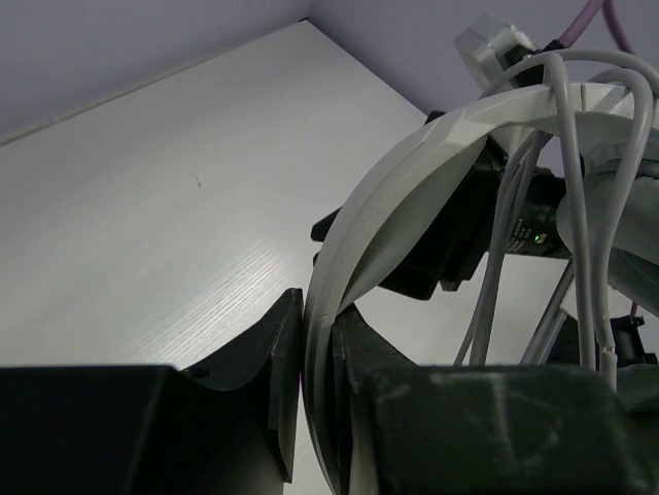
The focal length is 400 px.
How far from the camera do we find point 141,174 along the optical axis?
546 millimetres

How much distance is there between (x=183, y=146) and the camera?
1.934 ft

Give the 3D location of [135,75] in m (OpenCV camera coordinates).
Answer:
(-0.305, -0.275, 0.618)

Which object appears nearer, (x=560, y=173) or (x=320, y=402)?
(x=320, y=402)

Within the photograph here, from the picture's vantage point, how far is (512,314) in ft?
2.022

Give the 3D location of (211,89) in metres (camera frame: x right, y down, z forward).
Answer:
(-0.200, -0.271, 0.664)

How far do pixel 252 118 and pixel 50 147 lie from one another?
28.7 centimetres

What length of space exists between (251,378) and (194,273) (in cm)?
46.6

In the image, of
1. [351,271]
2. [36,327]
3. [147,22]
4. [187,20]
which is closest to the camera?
[351,271]

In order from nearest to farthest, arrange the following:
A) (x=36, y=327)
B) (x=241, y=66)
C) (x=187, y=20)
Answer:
(x=36, y=327)
(x=187, y=20)
(x=241, y=66)

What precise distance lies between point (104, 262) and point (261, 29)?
0.546m

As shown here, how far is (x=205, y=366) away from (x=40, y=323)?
0.451 m

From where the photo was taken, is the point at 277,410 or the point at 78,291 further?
the point at 78,291

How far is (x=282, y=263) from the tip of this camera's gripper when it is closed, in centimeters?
39.8

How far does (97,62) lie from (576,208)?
0.645 m

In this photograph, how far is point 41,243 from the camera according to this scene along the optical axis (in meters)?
0.463

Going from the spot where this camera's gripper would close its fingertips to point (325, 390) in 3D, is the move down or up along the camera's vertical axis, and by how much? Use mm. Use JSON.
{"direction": "down", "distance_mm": 23}

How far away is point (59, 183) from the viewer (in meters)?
0.506

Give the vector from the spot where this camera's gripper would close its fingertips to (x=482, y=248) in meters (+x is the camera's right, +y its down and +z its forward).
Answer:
(0.099, -0.020, 0.102)

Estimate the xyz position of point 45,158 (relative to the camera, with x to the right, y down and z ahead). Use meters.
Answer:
(-0.373, -0.123, 0.518)

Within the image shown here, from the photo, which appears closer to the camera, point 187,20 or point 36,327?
point 36,327

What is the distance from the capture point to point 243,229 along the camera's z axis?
55.1 cm

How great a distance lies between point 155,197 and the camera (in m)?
0.536

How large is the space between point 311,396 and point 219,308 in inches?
15.57

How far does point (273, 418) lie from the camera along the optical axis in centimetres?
7.6

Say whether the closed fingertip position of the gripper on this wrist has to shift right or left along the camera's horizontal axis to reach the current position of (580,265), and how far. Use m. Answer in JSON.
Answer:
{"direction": "right", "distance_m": 0.083}

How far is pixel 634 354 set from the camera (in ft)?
1.504
